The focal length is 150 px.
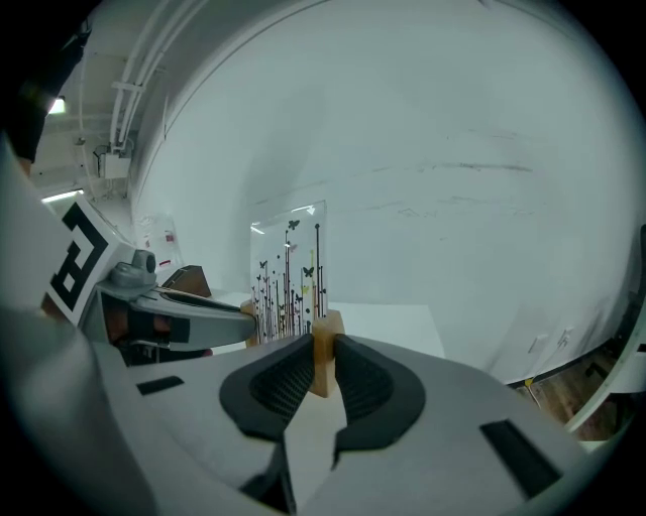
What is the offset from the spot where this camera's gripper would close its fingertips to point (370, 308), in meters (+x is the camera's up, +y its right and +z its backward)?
(-0.060, 0.110, -0.214)

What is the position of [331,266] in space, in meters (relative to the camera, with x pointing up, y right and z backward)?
(-0.032, 0.025, -0.541)

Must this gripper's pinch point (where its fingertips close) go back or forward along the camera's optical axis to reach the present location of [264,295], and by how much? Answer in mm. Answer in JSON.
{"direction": "forward", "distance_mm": 29}

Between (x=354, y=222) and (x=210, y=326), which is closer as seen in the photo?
(x=210, y=326)

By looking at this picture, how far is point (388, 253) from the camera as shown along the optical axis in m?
0.455

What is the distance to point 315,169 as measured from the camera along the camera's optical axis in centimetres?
46.5

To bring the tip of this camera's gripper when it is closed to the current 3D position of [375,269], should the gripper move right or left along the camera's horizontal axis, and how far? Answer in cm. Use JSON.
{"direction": "right", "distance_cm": 17.5}

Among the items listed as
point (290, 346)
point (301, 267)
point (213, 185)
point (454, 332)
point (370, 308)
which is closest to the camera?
point (290, 346)

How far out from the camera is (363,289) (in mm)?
517

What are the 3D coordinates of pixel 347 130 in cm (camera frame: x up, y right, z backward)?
(39.6, 7.2, -39.0)

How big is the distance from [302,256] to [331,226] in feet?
1.325

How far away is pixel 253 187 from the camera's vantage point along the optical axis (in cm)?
57.5

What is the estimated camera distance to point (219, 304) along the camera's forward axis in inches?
5.61

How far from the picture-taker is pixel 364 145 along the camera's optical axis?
0.389 metres

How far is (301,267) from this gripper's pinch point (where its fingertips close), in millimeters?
47

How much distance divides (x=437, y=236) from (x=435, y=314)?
0.270m

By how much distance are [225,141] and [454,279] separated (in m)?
1.117

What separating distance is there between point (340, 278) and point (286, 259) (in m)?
0.438

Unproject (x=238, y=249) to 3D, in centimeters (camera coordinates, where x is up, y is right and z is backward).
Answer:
(4.2, -43.4, -71.2)

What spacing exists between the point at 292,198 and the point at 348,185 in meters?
0.209

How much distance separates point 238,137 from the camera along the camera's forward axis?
0.534 m

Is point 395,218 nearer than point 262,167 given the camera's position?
Yes

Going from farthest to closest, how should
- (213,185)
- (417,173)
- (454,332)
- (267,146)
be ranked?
(213,185) > (267,146) > (454,332) > (417,173)

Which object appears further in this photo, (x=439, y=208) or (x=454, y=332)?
(x=454, y=332)

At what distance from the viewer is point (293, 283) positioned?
0.385 ft

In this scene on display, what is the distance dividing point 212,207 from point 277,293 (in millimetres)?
880

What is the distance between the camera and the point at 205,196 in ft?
2.360
